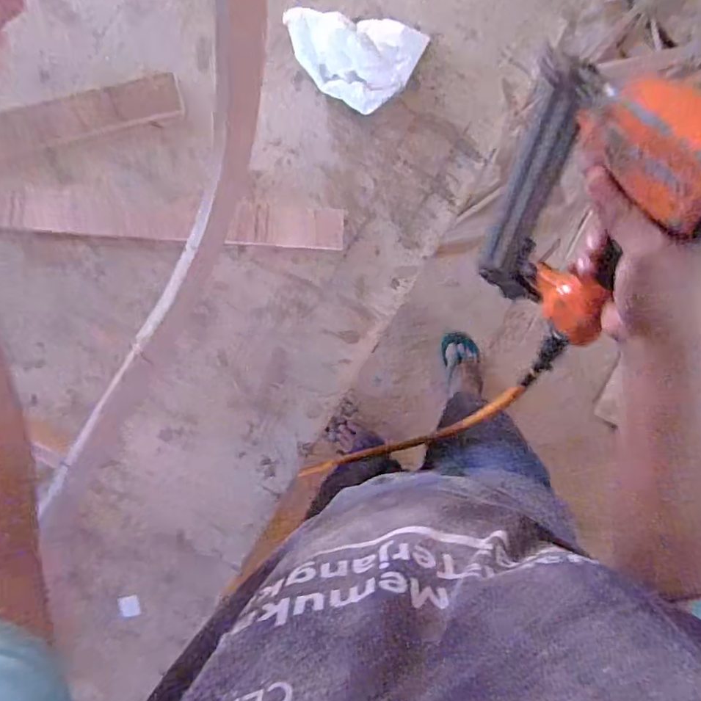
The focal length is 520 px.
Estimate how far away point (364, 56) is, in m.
0.602
